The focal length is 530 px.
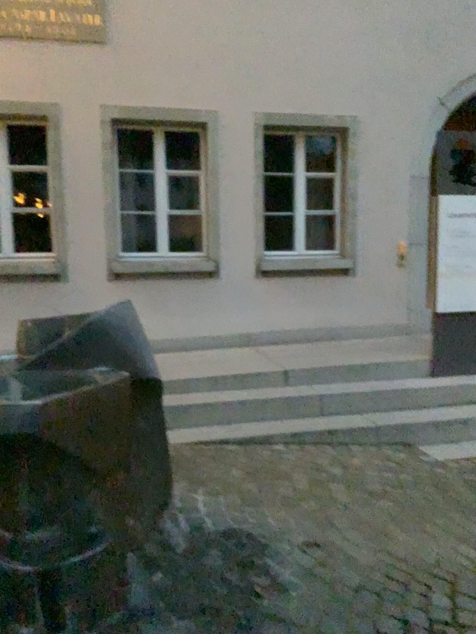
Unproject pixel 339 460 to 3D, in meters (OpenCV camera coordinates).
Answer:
(0.65, 0.95, 3.35)

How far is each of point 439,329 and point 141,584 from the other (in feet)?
10.9

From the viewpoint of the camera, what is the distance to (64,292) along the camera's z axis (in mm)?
4949

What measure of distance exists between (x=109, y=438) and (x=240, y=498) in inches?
43.5

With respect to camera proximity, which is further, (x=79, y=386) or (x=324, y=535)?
(x=324, y=535)

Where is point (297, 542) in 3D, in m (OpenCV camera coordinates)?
(0.27, 1.05, 2.39)

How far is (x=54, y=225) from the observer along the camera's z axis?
16.4 ft

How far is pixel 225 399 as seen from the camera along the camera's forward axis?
3895 mm

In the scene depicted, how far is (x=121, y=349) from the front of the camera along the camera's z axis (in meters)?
2.06

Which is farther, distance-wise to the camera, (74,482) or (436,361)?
(436,361)

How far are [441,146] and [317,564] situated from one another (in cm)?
353

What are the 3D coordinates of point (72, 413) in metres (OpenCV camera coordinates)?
(-0.54, 0.34, 1.72)

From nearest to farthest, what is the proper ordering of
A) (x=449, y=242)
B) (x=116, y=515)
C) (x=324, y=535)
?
(x=116, y=515)
(x=324, y=535)
(x=449, y=242)

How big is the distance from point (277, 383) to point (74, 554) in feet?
8.18

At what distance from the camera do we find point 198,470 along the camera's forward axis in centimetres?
305

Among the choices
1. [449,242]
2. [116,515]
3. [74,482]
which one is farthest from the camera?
[449,242]

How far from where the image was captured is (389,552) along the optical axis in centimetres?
238

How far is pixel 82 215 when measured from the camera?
497 cm

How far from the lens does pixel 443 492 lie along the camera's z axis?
304 centimetres

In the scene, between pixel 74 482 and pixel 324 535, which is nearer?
pixel 74 482

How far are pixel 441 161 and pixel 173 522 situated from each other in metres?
3.54

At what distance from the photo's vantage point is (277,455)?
3.36 meters

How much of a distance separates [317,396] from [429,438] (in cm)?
85
